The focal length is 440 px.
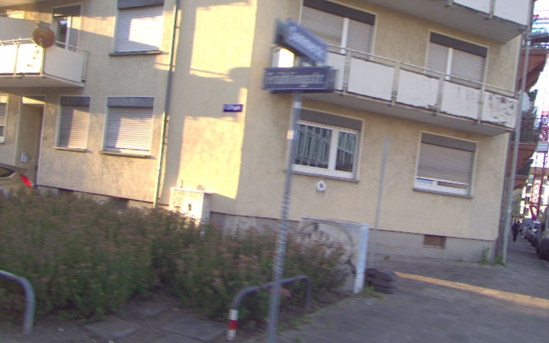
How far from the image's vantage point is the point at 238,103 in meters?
11.5

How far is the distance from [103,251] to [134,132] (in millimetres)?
8938

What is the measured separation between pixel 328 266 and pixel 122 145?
923cm

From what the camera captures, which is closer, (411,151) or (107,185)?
(411,151)

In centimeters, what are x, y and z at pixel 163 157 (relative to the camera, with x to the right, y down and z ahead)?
(-298, -35, 1273)

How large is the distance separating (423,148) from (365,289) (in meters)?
6.76

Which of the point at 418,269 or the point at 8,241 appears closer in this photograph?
the point at 8,241

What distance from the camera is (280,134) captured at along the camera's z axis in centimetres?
1153

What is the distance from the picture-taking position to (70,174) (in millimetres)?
14969

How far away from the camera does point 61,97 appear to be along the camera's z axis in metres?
15.5

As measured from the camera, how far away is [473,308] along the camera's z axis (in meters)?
6.76

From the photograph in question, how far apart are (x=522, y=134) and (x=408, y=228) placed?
7.35m

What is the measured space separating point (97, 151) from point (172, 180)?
3259 mm

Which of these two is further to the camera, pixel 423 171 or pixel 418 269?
pixel 423 171

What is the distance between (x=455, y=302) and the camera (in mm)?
7066

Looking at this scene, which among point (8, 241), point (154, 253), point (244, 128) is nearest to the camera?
point (8, 241)

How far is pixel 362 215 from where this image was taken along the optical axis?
12074 millimetres

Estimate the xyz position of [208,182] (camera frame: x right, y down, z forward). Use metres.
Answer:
(-1.65, 0.29, 11.81)

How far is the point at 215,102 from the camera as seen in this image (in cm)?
1198

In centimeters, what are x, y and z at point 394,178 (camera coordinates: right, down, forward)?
(340, 18, 1231)

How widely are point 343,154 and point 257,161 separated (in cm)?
495

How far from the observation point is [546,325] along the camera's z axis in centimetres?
613

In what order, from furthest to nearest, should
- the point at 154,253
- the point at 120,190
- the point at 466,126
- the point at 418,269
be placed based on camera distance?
the point at 120,190
the point at 466,126
the point at 418,269
the point at 154,253
